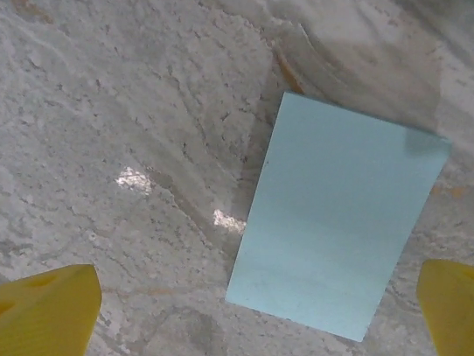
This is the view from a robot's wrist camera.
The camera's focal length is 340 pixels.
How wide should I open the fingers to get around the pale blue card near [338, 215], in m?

roughly 0.051 m

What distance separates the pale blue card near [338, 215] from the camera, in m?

roughly 0.112 m

